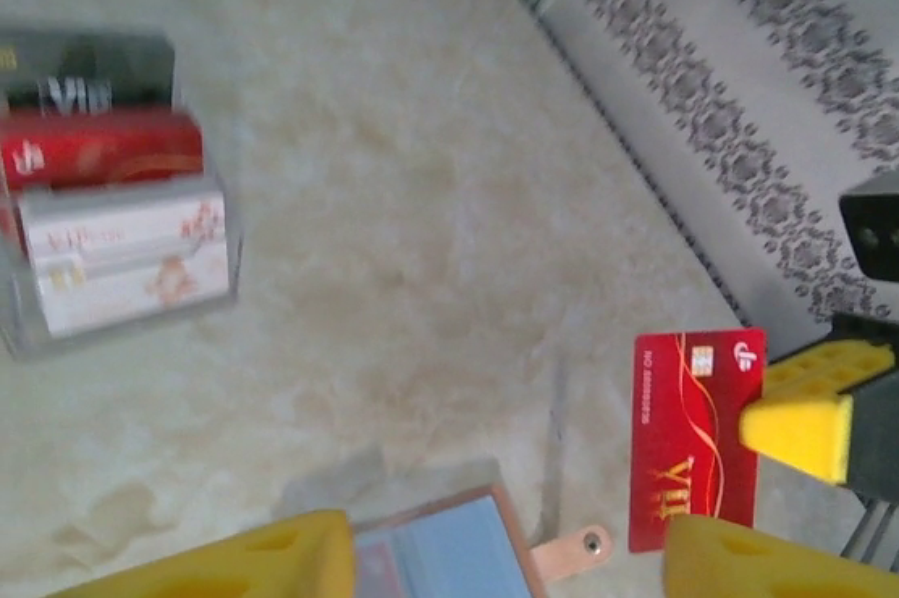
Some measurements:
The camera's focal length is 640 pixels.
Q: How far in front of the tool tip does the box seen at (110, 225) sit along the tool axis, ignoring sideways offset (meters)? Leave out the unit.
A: 0.202
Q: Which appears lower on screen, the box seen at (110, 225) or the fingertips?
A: The fingertips
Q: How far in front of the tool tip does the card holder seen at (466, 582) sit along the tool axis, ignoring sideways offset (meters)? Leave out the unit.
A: 0.171
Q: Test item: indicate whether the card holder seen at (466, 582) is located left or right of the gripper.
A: left
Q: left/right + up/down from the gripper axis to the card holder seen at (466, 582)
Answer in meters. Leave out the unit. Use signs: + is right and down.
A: -0.022, 0.206
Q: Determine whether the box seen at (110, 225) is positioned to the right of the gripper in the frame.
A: No
